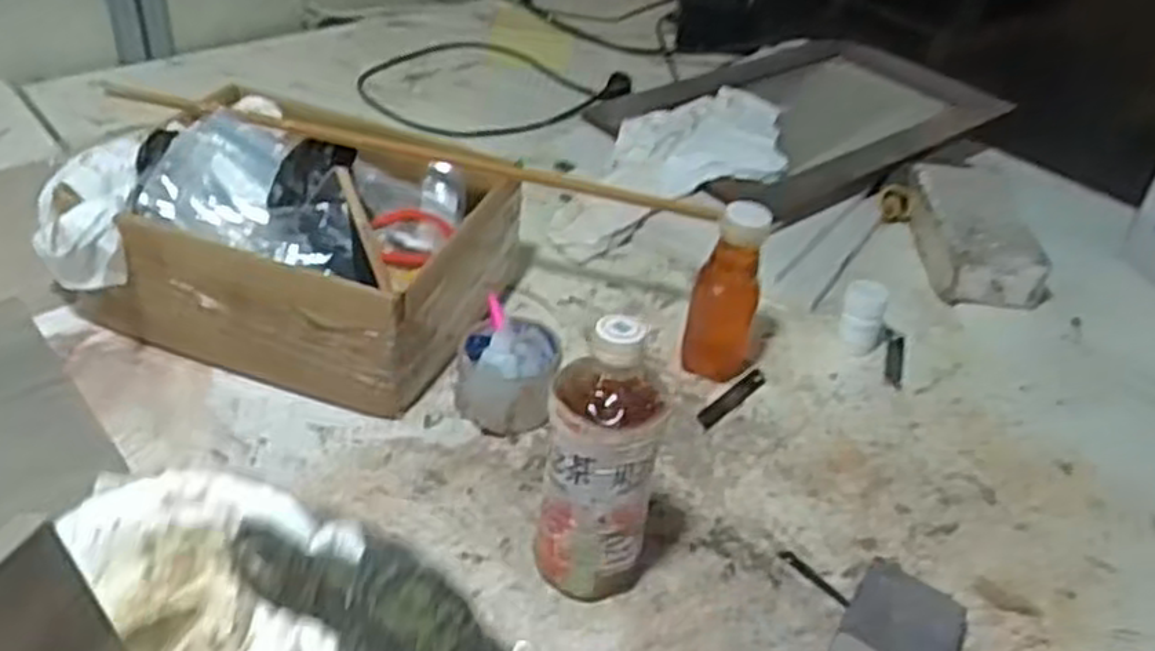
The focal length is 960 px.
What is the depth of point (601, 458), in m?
0.576
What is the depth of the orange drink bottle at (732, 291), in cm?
82.5
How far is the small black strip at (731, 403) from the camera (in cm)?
84.0
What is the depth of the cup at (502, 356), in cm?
77.0
